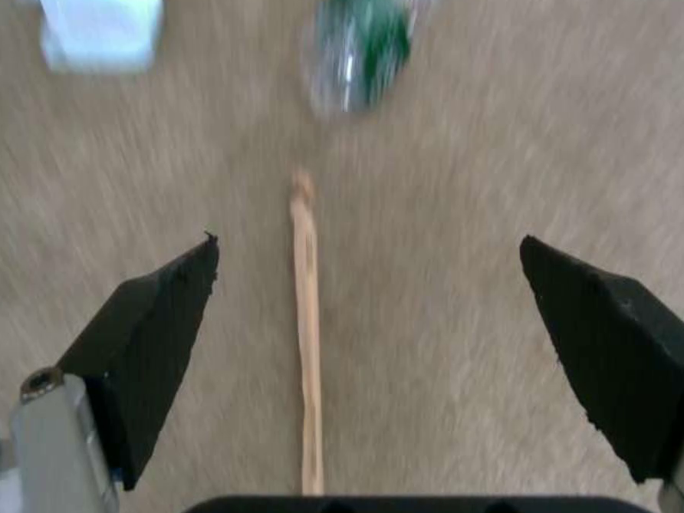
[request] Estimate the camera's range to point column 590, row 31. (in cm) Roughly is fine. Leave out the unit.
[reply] 37
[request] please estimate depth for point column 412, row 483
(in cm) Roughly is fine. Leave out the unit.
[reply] 26
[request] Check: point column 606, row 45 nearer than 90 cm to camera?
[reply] Yep.
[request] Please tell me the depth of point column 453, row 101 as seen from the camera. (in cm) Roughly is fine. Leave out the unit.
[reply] 31
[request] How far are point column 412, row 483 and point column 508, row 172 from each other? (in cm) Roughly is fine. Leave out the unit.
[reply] 20
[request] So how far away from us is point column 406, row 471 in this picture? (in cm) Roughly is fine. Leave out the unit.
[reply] 26
